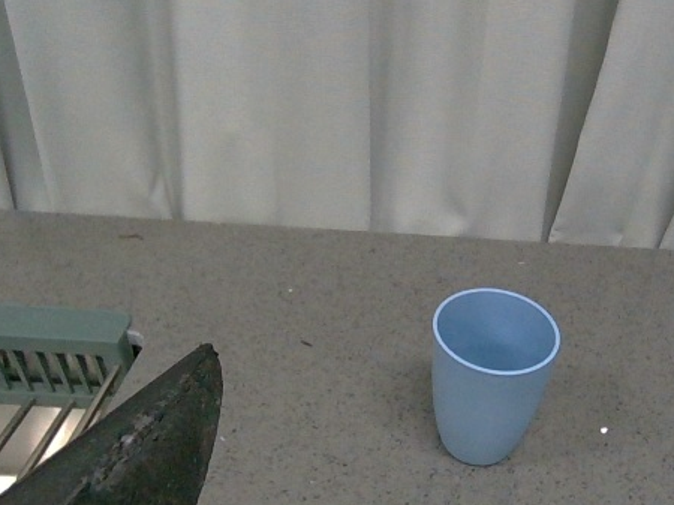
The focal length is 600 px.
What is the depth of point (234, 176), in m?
0.632
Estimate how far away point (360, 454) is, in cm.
41.6
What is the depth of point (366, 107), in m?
0.578
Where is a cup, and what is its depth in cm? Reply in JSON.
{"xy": [496, 339], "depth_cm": 42.1}
